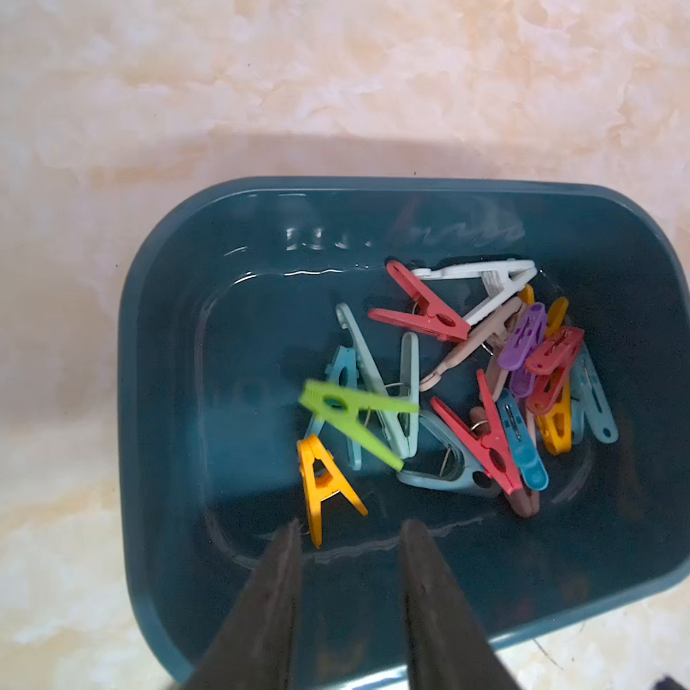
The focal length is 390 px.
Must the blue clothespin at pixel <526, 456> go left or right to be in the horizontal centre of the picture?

left

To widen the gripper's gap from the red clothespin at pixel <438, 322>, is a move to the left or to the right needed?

left

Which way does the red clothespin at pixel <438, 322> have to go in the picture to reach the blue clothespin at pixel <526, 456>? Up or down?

down

